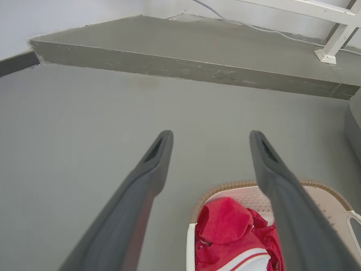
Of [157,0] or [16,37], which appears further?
[157,0]

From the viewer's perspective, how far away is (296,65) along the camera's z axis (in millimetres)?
625

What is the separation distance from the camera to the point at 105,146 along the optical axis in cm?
47.9

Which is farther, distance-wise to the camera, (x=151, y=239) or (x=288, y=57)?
(x=288, y=57)

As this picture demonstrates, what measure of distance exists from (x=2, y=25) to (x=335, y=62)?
1044 mm

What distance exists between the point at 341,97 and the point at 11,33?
3.452 ft

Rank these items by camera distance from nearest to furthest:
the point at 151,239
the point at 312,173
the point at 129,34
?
the point at 151,239 → the point at 312,173 → the point at 129,34

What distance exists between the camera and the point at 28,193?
0.41m

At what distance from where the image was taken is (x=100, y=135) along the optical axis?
1.618 feet

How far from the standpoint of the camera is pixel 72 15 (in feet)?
1.89

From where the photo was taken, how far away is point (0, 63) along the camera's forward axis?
0.54 metres

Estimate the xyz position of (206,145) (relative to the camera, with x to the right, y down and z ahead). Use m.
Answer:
(0.068, 0.027, 0.502)

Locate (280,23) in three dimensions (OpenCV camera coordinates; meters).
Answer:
(0.422, -0.477, 0.755)

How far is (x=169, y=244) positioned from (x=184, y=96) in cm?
38.9

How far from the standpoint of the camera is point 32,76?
0.58m

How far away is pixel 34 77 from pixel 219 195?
60.1cm

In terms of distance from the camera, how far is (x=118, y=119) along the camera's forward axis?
52.4 centimetres
